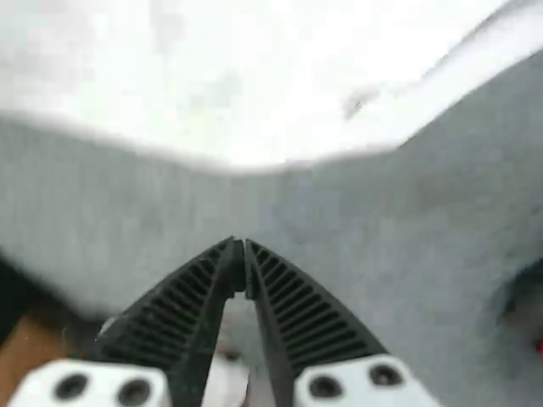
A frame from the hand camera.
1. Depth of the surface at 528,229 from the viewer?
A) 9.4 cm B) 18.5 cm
B)
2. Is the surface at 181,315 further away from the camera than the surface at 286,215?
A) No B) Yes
A)
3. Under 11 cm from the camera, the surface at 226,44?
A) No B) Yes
A)
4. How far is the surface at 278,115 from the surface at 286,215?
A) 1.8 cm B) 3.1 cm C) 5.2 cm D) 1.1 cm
C)
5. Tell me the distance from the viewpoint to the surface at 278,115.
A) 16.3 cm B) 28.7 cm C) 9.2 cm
A)
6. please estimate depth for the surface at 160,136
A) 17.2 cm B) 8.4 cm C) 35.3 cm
A)
